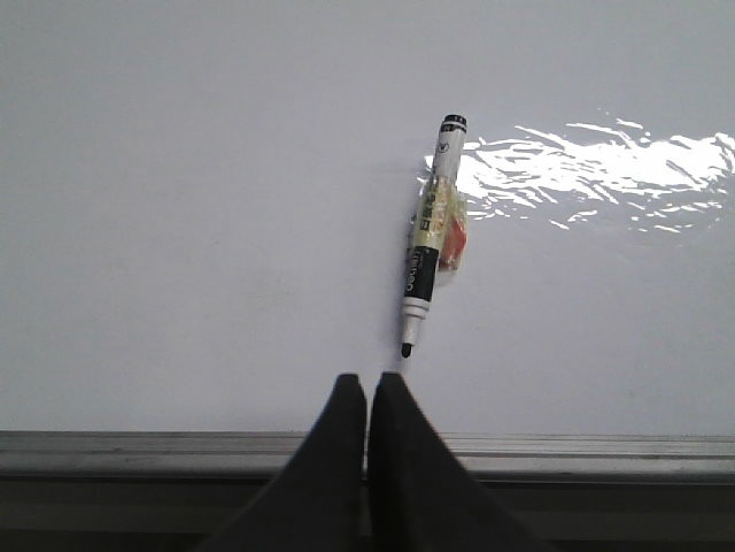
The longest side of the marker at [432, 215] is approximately 0.14m.
